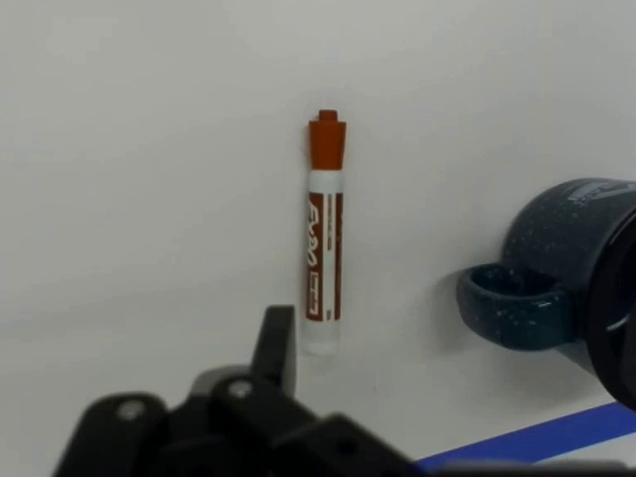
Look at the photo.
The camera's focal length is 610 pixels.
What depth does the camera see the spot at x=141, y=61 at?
about 296 mm

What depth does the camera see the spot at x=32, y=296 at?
about 308 mm

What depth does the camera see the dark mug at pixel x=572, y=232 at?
about 273 mm

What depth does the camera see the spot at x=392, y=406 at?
about 343 mm

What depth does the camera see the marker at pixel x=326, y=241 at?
about 309 mm

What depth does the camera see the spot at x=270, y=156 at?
about 311 mm

